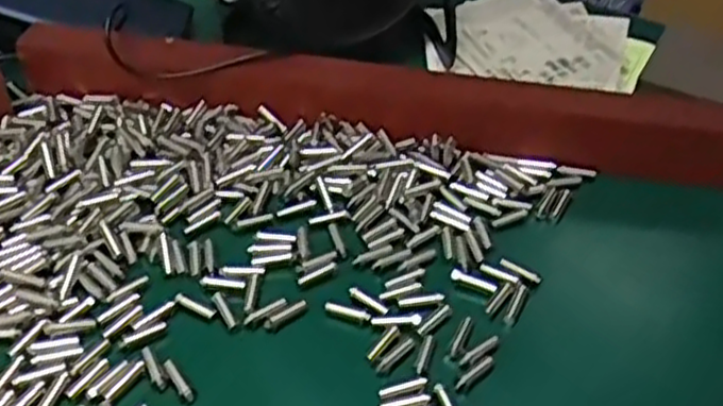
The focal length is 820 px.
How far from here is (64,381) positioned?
0.330 meters

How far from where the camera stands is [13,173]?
1.330ft

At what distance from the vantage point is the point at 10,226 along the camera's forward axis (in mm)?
390

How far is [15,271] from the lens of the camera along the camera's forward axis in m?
0.367

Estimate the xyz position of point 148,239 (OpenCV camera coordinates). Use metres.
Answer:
(-0.102, 0.017, 0.390)

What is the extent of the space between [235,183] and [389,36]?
0.181m

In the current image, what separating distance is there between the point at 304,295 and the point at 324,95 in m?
0.128

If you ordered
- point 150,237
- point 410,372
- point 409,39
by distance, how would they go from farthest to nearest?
point 409,39 > point 150,237 > point 410,372

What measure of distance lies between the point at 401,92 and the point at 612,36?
0.164m

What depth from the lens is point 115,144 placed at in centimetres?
42.1

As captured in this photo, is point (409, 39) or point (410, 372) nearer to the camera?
point (410, 372)

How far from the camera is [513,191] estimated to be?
420mm

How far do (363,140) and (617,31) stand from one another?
19.3cm

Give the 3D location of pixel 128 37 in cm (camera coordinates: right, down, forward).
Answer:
(-13.1, -9.3, 45.9)

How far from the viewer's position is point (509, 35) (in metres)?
0.524

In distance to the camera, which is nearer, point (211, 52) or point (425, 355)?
point (425, 355)

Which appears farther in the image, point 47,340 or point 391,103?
point 391,103

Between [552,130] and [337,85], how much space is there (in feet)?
0.385

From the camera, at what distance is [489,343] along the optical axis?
34.7cm

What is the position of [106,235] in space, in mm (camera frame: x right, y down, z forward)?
(-120, 15, 384)

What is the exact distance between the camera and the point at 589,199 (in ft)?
1.409

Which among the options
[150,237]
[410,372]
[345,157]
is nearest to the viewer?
[410,372]

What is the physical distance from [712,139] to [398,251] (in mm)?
165
